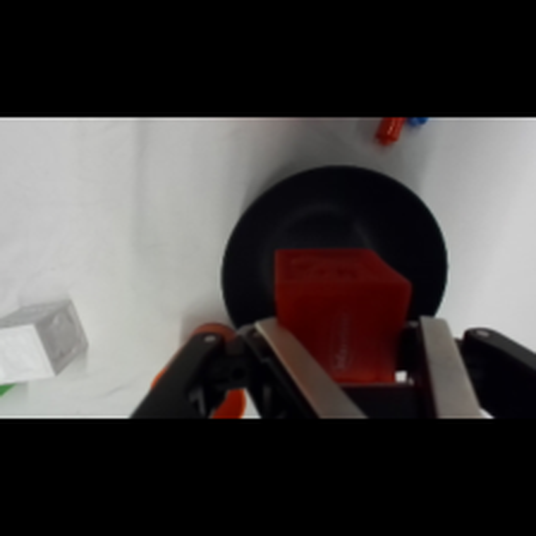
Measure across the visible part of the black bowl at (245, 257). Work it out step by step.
Physical size: about 16.8 cm
Edges: (226, 248), (444, 239)
Size in the image = sqrt((444 - 226)^2 + (248 - 239)^2) = 218 px
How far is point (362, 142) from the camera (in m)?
0.255
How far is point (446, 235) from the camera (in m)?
0.278
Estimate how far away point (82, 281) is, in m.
0.292
